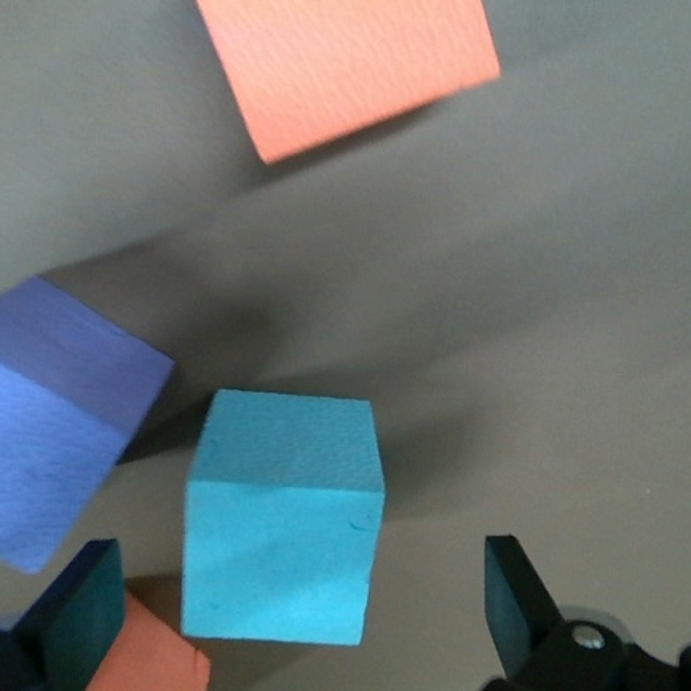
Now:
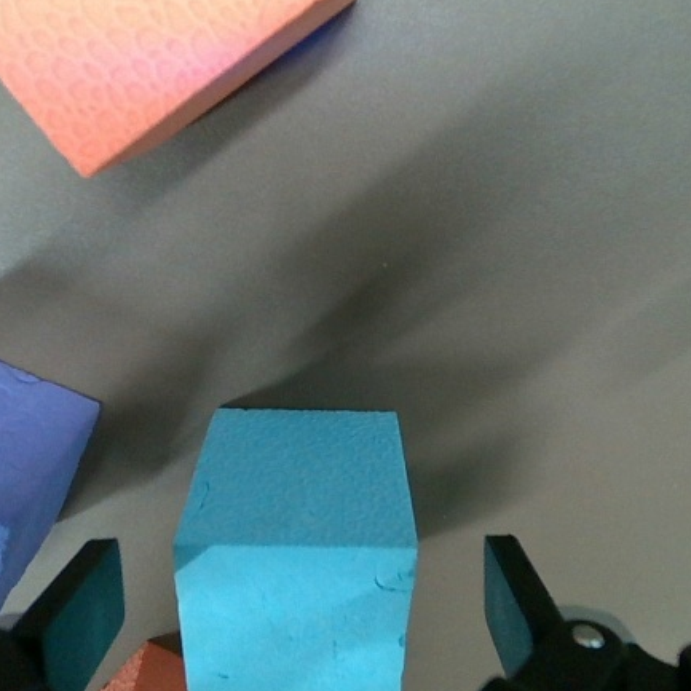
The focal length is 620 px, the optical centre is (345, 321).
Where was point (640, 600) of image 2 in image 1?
hidden
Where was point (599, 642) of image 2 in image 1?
on the gripper
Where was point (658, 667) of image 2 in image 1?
on the gripper
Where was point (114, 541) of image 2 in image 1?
on the gripper
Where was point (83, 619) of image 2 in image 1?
on the gripper
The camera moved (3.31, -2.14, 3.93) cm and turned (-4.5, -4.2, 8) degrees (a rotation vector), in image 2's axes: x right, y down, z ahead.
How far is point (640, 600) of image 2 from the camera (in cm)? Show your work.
Same point in image 1: hidden, so can't triangulate
Estimated depth ≈ 23.0 cm
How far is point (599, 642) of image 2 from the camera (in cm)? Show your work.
Same point in image 1: it moves with the camera, so can't triangulate
Estimated depth ≈ 10.2 cm
